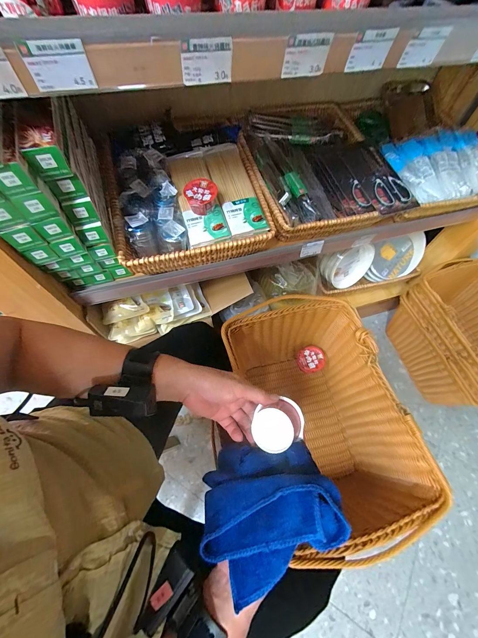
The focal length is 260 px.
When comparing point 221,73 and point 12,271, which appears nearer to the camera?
point 221,73

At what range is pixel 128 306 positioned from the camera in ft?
2.322

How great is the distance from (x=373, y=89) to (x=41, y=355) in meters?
1.149

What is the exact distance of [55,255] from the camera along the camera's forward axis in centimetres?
44.1

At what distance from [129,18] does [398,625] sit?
141.6 centimetres

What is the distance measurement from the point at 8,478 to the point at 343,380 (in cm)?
69.5

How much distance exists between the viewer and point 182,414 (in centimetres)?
97.0

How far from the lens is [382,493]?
0.547 meters

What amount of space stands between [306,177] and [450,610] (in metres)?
1.346

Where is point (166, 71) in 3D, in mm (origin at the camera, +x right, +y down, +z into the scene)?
(-84, -287, 297)

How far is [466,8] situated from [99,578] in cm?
78.7

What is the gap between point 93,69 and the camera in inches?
11.12

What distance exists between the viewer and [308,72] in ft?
1.108

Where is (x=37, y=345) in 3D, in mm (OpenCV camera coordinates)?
(-221, 29, 280)

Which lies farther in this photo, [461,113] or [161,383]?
[461,113]

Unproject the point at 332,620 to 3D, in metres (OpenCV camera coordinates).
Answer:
(0.272, 0.876, 0.742)

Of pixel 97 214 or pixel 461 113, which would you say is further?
pixel 461 113

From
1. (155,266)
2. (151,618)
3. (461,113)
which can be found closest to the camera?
(151,618)

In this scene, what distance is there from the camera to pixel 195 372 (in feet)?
1.033

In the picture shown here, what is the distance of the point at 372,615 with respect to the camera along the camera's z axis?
0.750 metres

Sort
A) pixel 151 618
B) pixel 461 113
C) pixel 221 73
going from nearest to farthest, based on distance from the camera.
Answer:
pixel 151 618 → pixel 221 73 → pixel 461 113

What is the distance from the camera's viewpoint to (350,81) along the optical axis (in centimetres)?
78.6

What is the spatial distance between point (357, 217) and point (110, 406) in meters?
0.635
